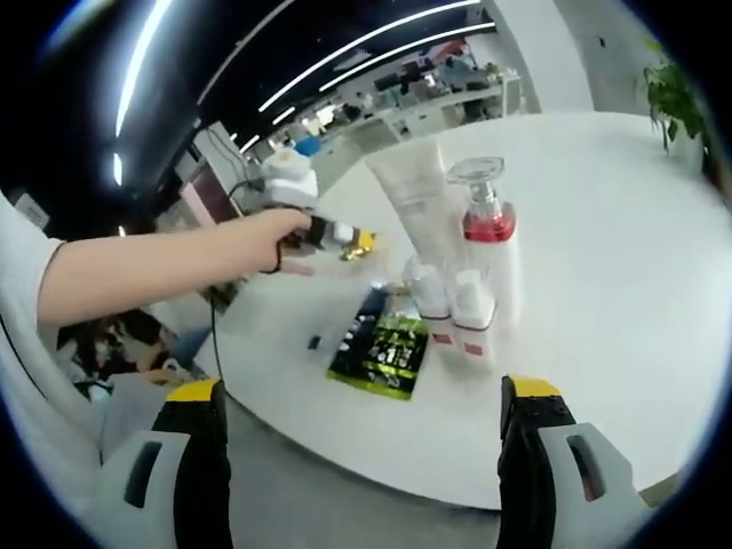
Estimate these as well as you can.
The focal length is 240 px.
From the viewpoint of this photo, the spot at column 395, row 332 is twenty-eight centimetres away.
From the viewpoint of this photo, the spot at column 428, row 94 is three hundred thirteen centimetres away.
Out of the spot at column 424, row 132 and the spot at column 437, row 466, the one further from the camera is the spot at column 424, row 132.
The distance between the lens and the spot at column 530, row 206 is thirty-two centimetres.
